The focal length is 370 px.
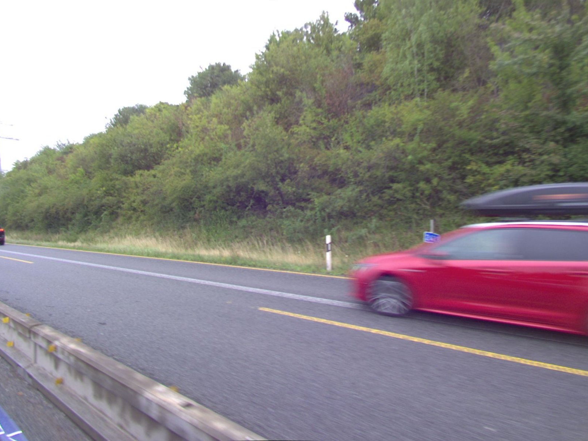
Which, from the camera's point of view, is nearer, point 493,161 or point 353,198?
point 493,161

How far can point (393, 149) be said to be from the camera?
1244 cm

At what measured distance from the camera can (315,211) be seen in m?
14.1

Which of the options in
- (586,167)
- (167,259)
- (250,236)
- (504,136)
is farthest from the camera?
(250,236)

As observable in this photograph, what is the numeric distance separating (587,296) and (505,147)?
8.57 meters

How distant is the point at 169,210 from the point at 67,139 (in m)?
72.2

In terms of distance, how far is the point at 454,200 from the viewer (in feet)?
39.0

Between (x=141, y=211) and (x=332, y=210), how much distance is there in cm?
1527

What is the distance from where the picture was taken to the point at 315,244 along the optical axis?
1396 centimetres

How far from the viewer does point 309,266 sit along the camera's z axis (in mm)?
11183

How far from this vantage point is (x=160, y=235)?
20.8 metres

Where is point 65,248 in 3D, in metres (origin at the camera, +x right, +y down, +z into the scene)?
(-14.41, 1.74, 22.44)

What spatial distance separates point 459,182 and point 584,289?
26.6ft

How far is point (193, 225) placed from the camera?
19.5 m

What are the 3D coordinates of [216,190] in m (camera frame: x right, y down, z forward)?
(-3.95, -1.48, 18.41)

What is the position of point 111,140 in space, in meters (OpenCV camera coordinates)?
(-15.91, -6.73, 31.10)

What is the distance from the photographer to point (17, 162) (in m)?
66.6

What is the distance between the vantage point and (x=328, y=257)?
12237 millimetres

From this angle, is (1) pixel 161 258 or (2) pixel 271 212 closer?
(1) pixel 161 258

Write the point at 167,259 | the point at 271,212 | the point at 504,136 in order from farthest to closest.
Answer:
the point at 271,212 > the point at 167,259 > the point at 504,136

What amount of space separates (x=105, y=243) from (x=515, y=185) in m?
21.5

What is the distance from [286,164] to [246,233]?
3559mm

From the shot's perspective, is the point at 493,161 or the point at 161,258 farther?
the point at 161,258
